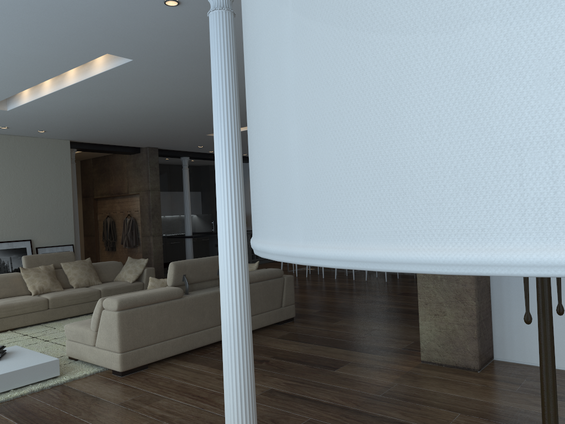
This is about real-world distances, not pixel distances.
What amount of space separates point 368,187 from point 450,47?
0.34ft

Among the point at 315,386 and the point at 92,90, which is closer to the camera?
the point at 315,386

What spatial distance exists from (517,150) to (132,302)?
179 inches

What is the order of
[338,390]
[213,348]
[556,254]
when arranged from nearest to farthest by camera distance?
[556,254] < [338,390] < [213,348]

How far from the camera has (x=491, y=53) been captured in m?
0.29

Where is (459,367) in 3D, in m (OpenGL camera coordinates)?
(1.50, -1.33, -4.16)

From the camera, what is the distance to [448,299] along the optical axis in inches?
166

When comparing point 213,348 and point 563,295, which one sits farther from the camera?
point 213,348

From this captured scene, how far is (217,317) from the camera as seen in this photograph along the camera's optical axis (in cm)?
528

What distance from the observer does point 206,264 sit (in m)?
5.40

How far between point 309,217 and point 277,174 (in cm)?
6

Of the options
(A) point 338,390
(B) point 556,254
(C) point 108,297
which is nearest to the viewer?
(B) point 556,254

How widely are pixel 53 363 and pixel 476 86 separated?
4.82 m

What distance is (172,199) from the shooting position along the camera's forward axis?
48.0 feet

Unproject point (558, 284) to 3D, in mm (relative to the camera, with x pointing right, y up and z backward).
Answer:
(341, -89, -606)

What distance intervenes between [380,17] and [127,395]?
13.6 ft

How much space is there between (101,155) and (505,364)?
10252 millimetres

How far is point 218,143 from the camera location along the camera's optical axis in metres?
2.86

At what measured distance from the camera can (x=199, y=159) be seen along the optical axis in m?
12.9

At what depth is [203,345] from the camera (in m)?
5.11

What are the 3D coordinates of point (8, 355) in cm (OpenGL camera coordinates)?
(-258, -135, -461)

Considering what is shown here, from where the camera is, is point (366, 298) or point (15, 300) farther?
point (366, 298)

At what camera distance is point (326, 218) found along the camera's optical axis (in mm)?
379
